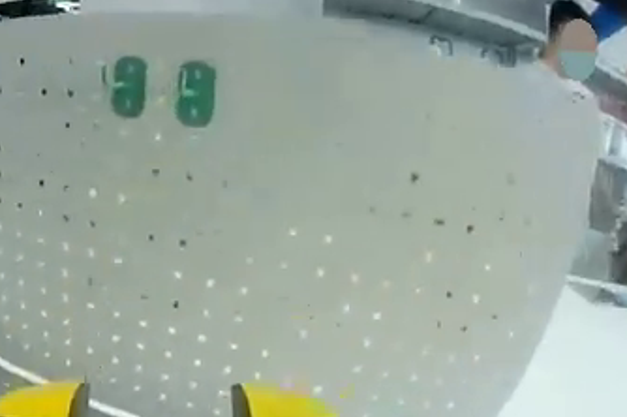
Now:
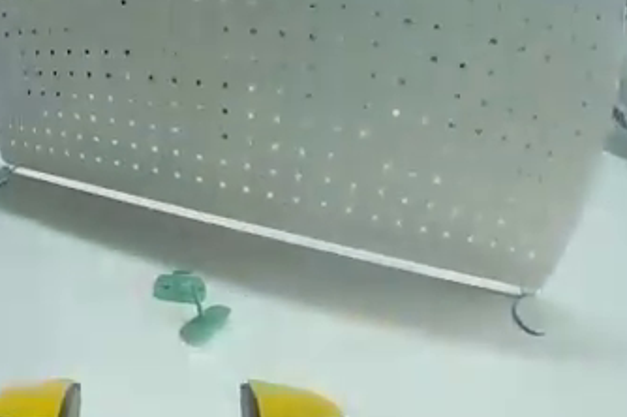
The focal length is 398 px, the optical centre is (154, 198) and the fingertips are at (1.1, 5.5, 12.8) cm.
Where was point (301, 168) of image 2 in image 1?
[199, 357]
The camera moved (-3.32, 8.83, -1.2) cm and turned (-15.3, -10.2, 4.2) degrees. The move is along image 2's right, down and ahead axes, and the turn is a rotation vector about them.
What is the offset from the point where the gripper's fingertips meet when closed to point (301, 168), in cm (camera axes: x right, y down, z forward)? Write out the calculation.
In image 1: (199, 357)
Lens distortion: too large to triangulate
Estimated depth ≈ 34.7 cm
Right of the camera ≈ 13.5 cm
Down from the camera ≈ -2.8 cm
From the fingertips = (right, down, depth) - fingertips = (13.5, -2.8, 34.7) - (1.1, 5.5, 12.8) = (12.4, -8.3, 21.9) cm
Is that point where the fingertips would close? no
